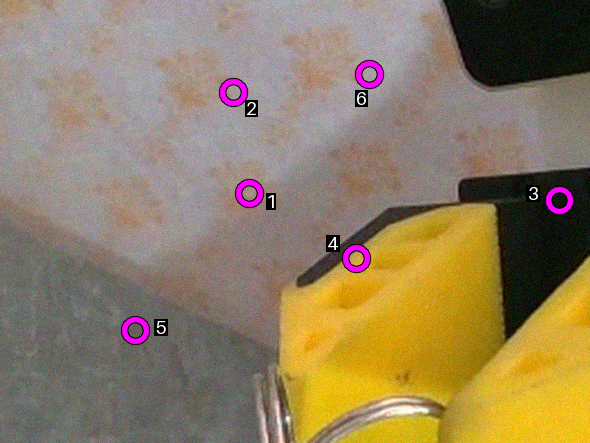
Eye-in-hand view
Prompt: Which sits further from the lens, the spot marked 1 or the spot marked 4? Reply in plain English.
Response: Given the spot marked 4 and the spot marked 1, the farther one from the lens is the spot marked 1.

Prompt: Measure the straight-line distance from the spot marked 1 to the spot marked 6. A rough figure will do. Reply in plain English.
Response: The Euclidean distance from the spot marked 1 to the spot marked 6 measures 14 cm.

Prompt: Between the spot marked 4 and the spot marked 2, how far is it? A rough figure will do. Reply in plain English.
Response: The spot marked 2 and the spot marked 4 sit about 49 cm from each other.

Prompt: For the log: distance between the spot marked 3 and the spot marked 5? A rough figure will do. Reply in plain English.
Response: The straight-line distance between the spot marked 3 and the spot marked 5 is 51 cm.

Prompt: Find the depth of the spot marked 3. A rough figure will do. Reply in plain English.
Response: The camera sees the spot marked 3 at a depth of 17 cm.

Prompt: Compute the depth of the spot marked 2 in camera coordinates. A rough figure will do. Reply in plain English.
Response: The distance from the camera to the spot marked 2 is 64 cm.

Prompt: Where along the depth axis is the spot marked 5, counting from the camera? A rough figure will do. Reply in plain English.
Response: The distance between the lens and the spot marked 5 is 65 cm.

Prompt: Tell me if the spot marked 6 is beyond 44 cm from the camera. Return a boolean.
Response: True

